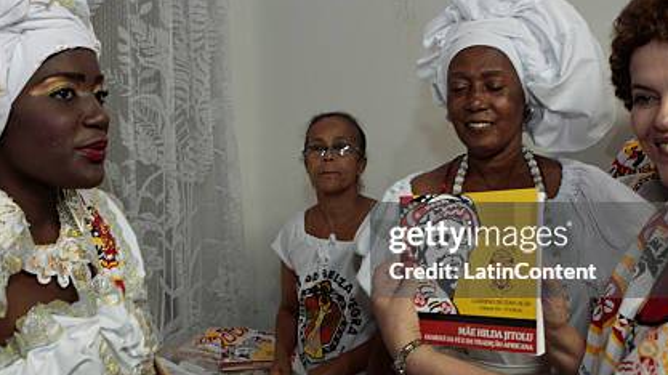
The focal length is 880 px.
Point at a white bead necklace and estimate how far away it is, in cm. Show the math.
Position in the image: (529, 167)
Opposite edges: (455, 177), (539, 170)
Size in pixels = √((539 − 455)² + (177 − 170)²) = 84 px
Real size ≈ 17.5 cm
Distance = focal length × real size / size in pixels = 880 × 17.5 / 84 = 183.3 cm
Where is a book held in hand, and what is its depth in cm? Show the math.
Position in the image: (476, 268)
Opposite edges: (452, 196), (507, 351)
Size in pixels = √((507 − 452)² + (351 − 196)²) = 164 px
Real size ≈ 27.4 cm
Distance = focal length × real size / size in pixels = 880 × 27.4 / 164 = 147.0 cm
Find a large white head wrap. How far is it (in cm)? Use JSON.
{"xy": [534, 60], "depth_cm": 185.2}
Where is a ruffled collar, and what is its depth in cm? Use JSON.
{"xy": [36, 255], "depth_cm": 147.9}
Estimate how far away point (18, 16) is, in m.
1.416
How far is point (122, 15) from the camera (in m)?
2.556
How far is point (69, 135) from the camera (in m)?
1.462
